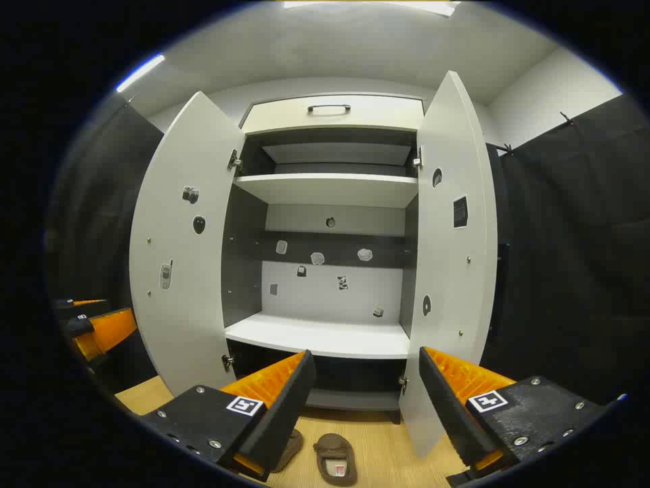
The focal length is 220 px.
Does the shelves at pixel column 329, row 190 lie beyond 0.3 m of the camera? Answer: yes
I need the depth offset of the shoe cabinet at pixel column 329, row 271 relative to the drawer at pixel column 334, row 112, please. Use m. Answer: 0.229
which is deeper the surface at column 485, row 320 or the surface at column 518, row 210 Answer: surface at column 518, row 210
How far is the shoe cabinet at pixel column 329, row 271 located from the shelves at pixel column 329, row 190? Use m. Answer: 0.317
is the surface at column 279, row 316 nearer to camera compared to the surface at column 445, row 346 Answer: no
Is it the surface at column 417, row 301 or the surface at column 303, row 167 that's closer to the camera? Answer: surface at column 417, row 301
Depth of the surface at column 265, row 253 from the viewer? Use m. Answer: 0.799
In three-dimensional space, how far apart are the drawer at pixel column 334, row 112 and the surface at column 265, row 253? Use m. Answer: 0.601
